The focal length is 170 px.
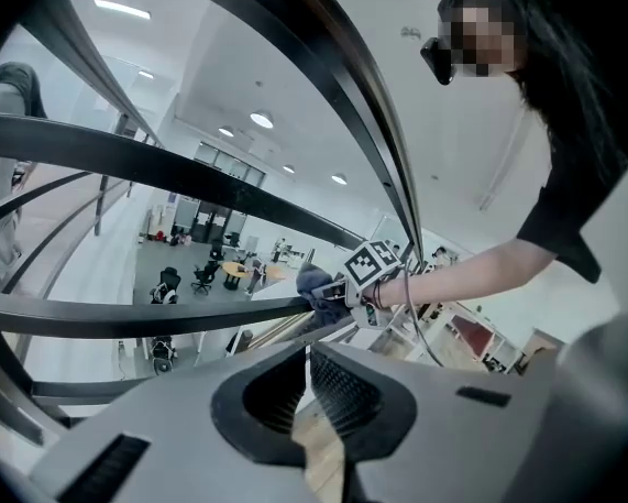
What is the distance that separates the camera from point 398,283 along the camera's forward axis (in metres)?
0.288

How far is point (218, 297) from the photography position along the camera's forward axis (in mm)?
4594

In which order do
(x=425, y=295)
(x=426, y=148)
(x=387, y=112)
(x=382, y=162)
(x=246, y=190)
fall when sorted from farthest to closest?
(x=426, y=148) > (x=382, y=162) > (x=425, y=295) > (x=387, y=112) > (x=246, y=190)

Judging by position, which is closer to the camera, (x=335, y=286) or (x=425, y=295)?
(x=425, y=295)

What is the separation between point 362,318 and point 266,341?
3187 millimetres

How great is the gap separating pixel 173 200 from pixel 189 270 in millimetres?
2983

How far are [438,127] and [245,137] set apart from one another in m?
5.947

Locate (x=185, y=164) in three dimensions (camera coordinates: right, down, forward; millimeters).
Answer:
(-105, -73, 108)

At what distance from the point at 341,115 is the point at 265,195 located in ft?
0.618

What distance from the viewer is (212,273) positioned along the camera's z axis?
176.10 inches

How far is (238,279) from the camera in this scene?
18.703ft

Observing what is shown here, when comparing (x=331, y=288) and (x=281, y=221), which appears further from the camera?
(x=331, y=288)

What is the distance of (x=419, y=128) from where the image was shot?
2594 millimetres

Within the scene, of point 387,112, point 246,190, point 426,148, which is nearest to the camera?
point 246,190

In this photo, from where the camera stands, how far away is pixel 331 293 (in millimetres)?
345

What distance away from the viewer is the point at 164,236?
211.48 inches

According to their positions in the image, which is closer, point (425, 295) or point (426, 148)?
point (425, 295)

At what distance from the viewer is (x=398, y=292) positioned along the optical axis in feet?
0.930

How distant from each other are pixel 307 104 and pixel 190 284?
19.175ft

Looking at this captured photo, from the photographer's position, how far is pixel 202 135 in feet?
16.566

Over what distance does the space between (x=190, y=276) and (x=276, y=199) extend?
603.3 cm

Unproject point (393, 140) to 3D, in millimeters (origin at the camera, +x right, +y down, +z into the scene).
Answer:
(146, -205, 260)

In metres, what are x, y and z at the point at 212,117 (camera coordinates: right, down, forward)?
(-3.401, -4.641, 4.270)
